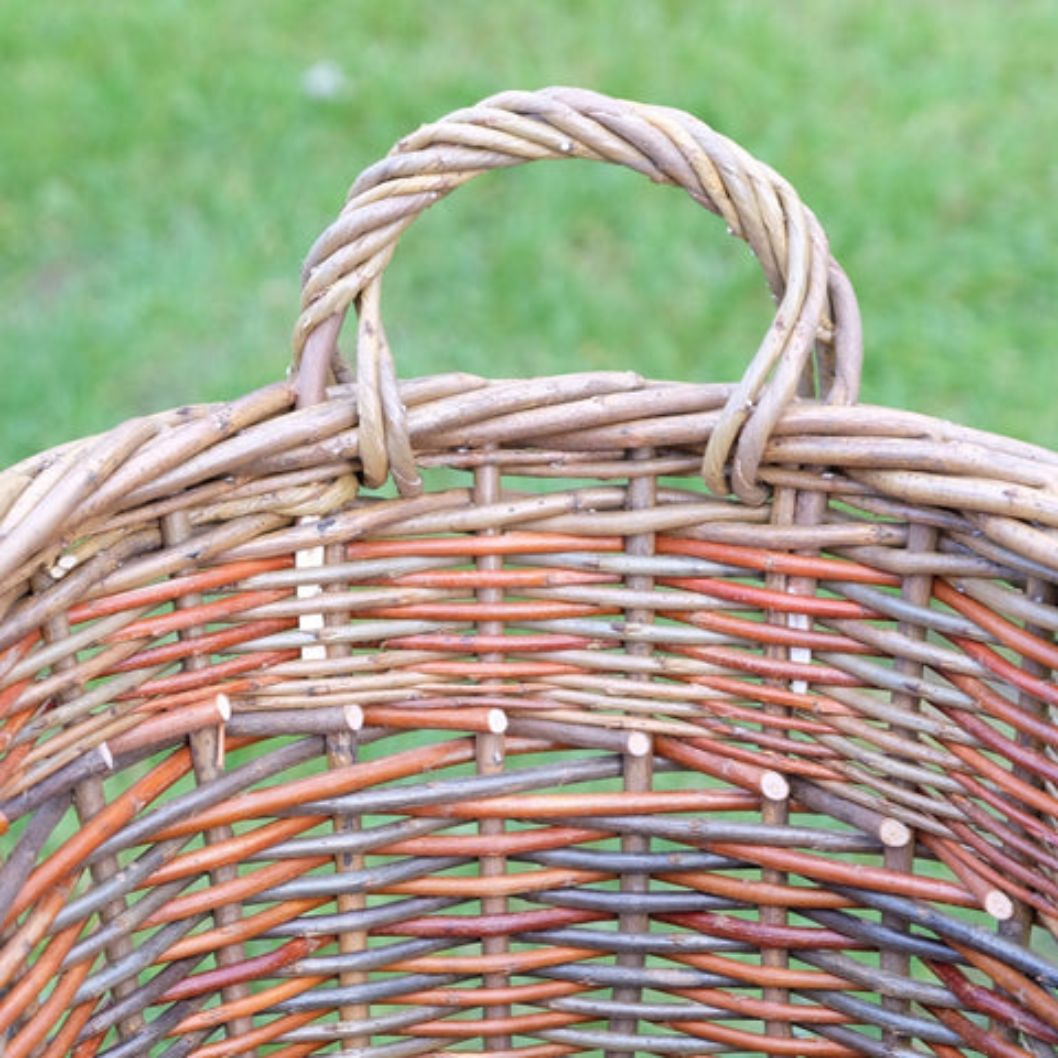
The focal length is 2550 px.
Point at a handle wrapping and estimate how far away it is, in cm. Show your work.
Position in the image: (594, 137)
Edges: (316, 243), (849, 287)
Size in the image = √((849 - 316)² + (287 - 243)²) = 535 px
Physical size ≈ 15.5 cm
Distance = focal length × physical size / size in the image = 2550 × 15.5 / 535 = 73.9 cm
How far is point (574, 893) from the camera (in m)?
0.823
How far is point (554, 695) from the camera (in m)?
0.809
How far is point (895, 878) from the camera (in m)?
0.793
